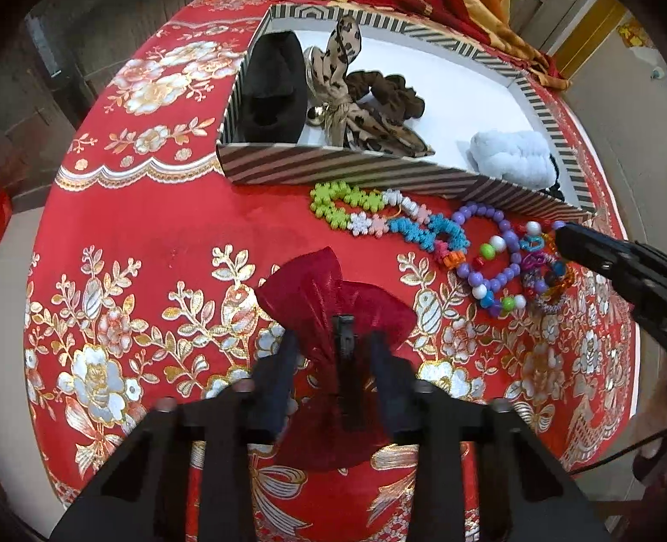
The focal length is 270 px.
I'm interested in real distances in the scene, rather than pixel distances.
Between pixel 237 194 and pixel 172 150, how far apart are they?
0.222 ft

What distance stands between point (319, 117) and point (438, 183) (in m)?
0.09

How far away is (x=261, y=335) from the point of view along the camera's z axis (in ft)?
0.42

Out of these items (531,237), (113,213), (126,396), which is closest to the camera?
(126,396)

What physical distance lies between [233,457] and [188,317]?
0.309 ft

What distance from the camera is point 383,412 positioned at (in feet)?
0.23

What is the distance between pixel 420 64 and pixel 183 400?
0.36 meters

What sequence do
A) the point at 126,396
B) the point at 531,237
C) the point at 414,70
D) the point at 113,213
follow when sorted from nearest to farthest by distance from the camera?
the point at 126,396 < the point at 113,213 < the point at 531,237 < the point at 414,70

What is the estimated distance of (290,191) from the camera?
150 millimetres

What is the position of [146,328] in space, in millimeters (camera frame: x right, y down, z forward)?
(-104, 31, 118)

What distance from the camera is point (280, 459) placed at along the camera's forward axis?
113 mm

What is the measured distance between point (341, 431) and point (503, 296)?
139mm

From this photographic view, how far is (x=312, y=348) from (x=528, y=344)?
16.1cm

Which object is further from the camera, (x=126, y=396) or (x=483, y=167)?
(x=483, y=167)

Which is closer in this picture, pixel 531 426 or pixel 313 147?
pixel 313 147

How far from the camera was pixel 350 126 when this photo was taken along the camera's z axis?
0.14 m

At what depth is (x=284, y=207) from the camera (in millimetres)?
147

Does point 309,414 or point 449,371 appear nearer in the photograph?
point 309,414

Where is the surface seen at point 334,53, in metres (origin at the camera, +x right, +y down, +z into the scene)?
(0.001, -0.154, 0.141)

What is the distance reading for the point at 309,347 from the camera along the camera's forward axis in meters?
0.12

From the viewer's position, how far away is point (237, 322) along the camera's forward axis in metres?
0.13

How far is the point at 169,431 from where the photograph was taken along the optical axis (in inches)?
2.13

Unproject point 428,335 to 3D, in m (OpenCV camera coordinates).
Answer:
(0.054, 0.037, 0.142)
